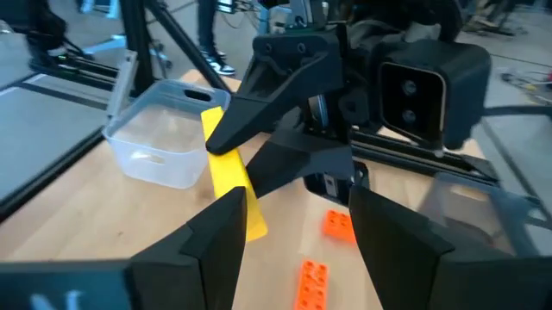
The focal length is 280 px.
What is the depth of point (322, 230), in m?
0.417
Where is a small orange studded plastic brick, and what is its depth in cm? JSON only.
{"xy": [313, 275], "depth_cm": 34.0}
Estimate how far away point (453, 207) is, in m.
0.463
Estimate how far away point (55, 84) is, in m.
1.928
